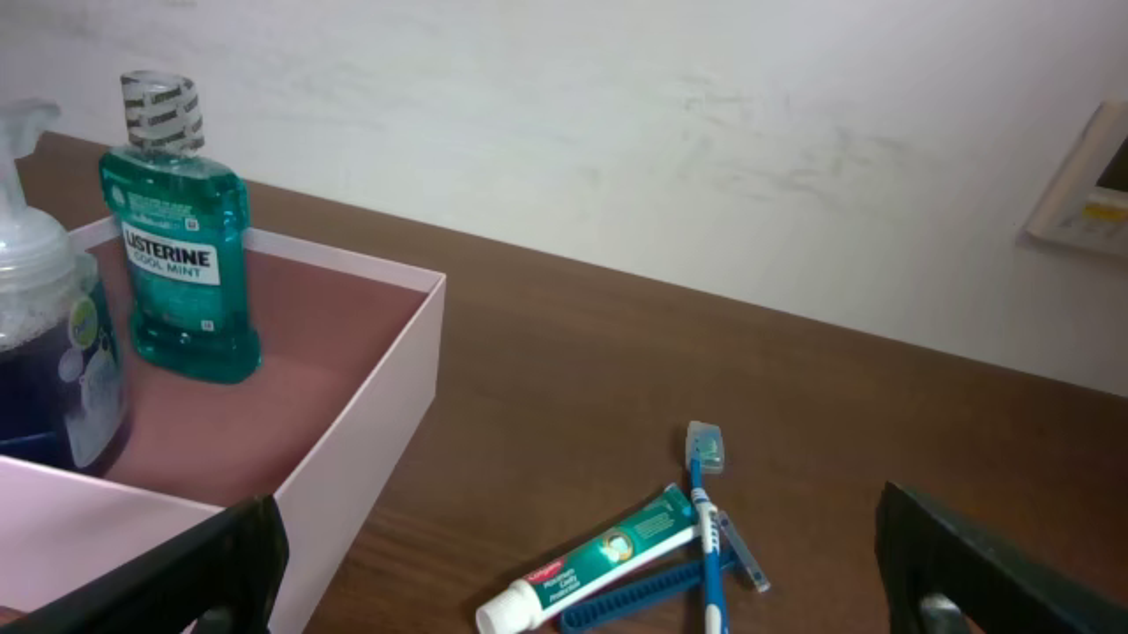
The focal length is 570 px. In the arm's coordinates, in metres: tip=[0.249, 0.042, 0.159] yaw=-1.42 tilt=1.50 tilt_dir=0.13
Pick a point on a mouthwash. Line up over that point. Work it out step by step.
Mouthwash: pixel (177, 247)
Where the gripper would land: below the image
Gap right in the image ≈ -0.196 m
Gap up in the image ≈ 0.220 m
Image right, in the arm's axes = (cos(yaw), sin(yaw)) = (cos(-1.42), sin(-1.42)) = (0.150, -0.989)
Image up, in the arm's axes = (-sin(yaw), cos(yaw)) = (0.989, 0.150)
Move = gap right × image right + gap up × image up = -0.196 × (0.150, -0.989) + 0.220 × (0.989, 0.150) = (0.188, 0.227) m
Goal = tip + move = (0.249, 0.042) + (0.188, 0.227) = (0.437, 0.269) m
Distance to move = √(0.188² + 0.227²) = 0.295 m
Already lined up (within 0.02 m)? 0.295 ≥ 0.02, so no
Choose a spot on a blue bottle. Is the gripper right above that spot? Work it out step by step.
Blue bottle: pixel (43, 360)
Where the gripper would land: below the image
Gap right in the image ≈ -0.199 m
Gap up in the image ≈ 0.128 m
Image right, in the arm's axes = (cos(yaw), sin(yaw)) = (cos(-1.42), sin(-1.42)) = (0.150, -0.989)
Image up, in the arm's axes = (-sin(yaw), cos(yaw)) = (0.989, 0.150)
Move = gap right × image right + gap up × image up = -0.199 × (0.150, -0.989) + 0.128 × (0.989, 0.150) = (0.097, 0.216) m
Goal = tip + move = (0.249, 0.042) + (0.097, 0.216) = (0.346, 0.258) m
Distance to move = √(0.097² + 0.216²) = 0.237 m
Lined up (within 0.02 m)? 0.237 ≥ 0.02, so no
